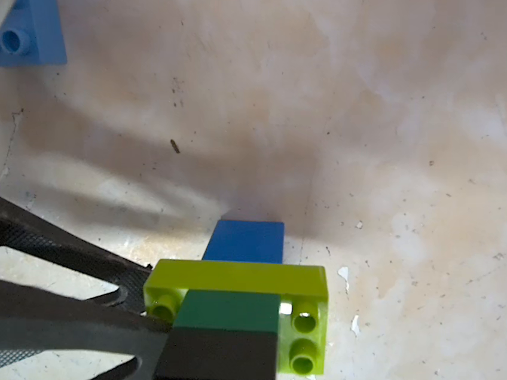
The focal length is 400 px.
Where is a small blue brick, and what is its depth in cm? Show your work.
Pixel: (249, 242)
Edges: (210, 239), (283, 243)
Apparent size = √((283 - 210)² + (243 - 239)²) = 73 px
True size ≈ 3.2 cm
Depth = focal length · true size / apparent size = 400 · 3.2 / 73 = 17.5 cm
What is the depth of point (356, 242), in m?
0.191
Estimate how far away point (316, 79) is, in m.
0.171
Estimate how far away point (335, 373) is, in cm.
21.3
